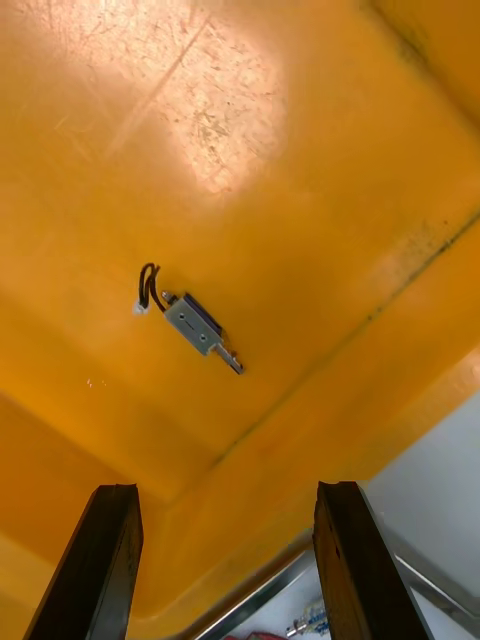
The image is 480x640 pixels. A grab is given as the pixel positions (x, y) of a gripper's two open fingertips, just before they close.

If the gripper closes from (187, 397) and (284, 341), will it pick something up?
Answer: No

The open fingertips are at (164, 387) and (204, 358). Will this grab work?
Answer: No

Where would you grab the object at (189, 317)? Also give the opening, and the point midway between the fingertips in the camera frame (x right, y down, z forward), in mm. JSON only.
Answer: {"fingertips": [[186, 356], [237, 313]], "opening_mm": 36, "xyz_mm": [-10, 13, 208]}

